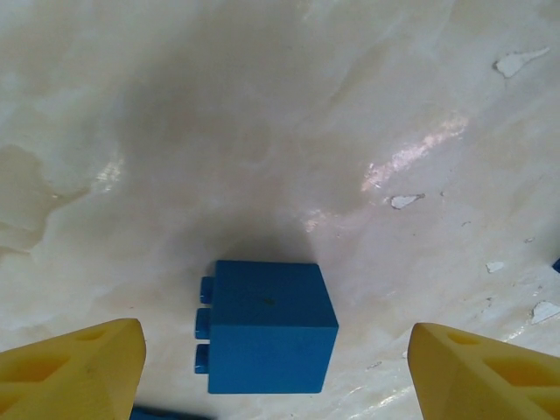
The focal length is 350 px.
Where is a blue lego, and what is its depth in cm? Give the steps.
Pixel: (269, 325)
Opposite edges: (195, 327), (338, 327)
Size in pixels = 338 − 195 = 143 px
True size ≈ 4.3 cm
Distance from the camera = focal length × true size / size in pixels = 350 × 4.3 / 143 = 10.5 cm
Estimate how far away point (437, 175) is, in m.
0.117
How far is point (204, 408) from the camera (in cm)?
16.4
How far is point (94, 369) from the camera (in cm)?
7.0
